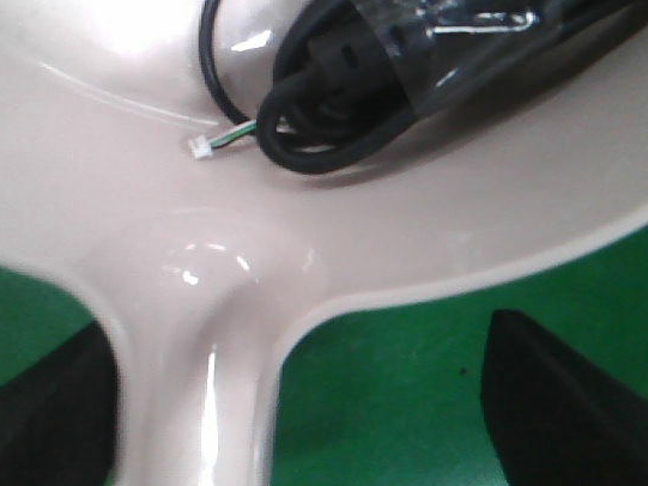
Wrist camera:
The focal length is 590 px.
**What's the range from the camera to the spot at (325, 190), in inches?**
5.3

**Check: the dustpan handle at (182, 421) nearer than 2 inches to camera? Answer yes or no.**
No.

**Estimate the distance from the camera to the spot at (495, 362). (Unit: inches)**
4.4

